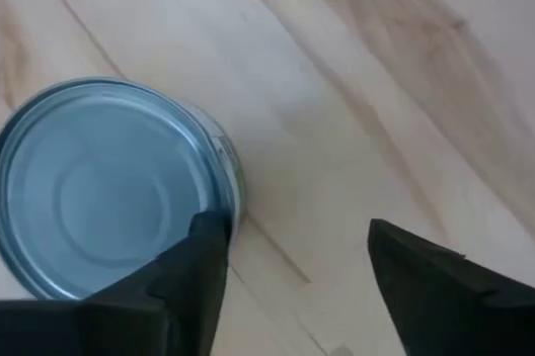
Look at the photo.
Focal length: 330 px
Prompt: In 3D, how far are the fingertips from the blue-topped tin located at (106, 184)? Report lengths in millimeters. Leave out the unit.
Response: 66

